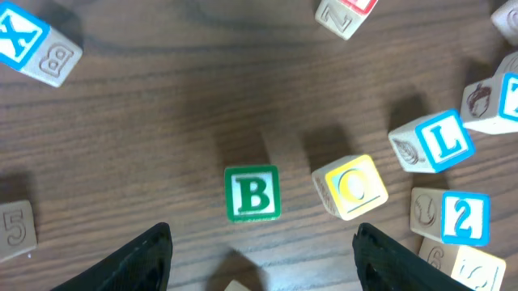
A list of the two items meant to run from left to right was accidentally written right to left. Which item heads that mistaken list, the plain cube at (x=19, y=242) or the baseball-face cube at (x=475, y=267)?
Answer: the baseball-face cube
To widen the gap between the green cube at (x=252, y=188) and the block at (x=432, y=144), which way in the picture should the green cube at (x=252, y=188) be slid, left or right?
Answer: left
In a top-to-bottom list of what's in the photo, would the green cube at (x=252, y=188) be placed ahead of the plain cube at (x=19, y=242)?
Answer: yes
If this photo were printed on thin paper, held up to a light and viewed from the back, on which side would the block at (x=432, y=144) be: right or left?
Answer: left
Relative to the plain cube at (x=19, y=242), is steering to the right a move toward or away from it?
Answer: away from
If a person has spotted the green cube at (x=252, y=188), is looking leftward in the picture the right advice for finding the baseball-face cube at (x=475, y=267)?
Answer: no
